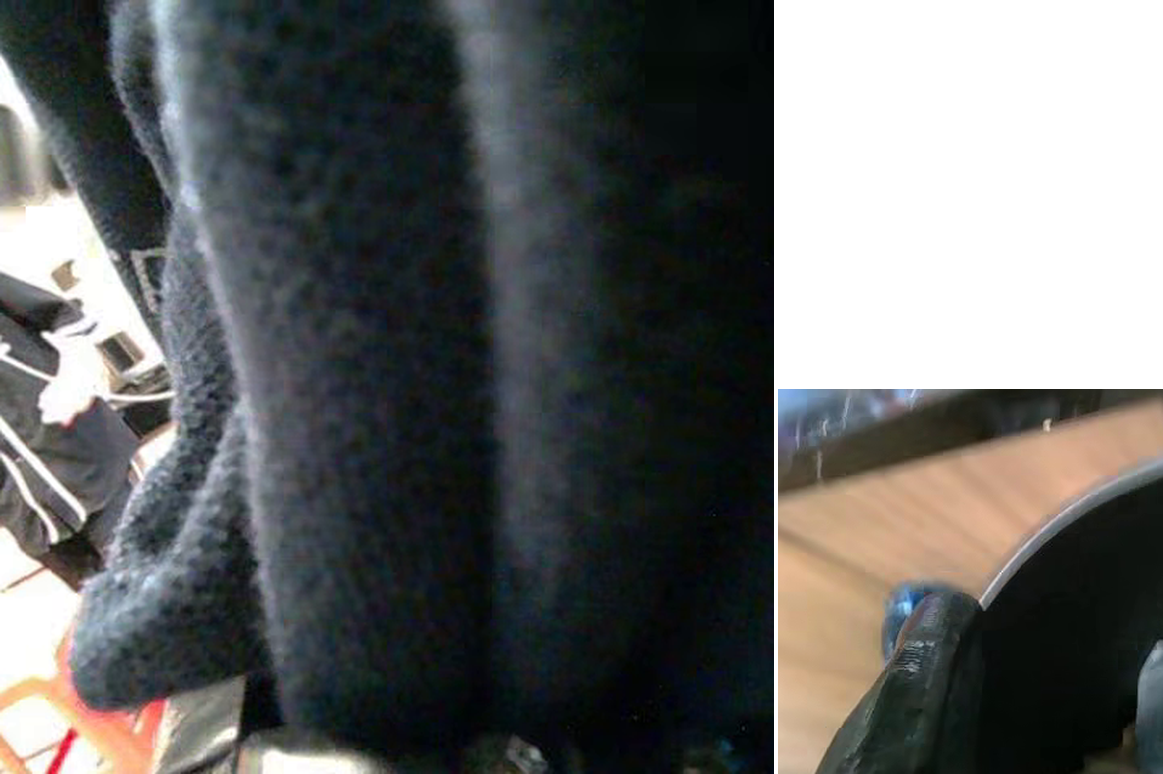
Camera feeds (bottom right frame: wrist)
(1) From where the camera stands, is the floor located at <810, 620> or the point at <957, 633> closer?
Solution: point at <957, 633>
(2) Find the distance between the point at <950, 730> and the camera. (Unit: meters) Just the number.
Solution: 0.067
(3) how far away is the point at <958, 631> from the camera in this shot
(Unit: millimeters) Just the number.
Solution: 81
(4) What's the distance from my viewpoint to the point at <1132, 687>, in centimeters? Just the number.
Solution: 37.8
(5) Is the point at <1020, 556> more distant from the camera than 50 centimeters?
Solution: nope
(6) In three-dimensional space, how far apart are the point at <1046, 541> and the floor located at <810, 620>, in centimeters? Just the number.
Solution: 85.5
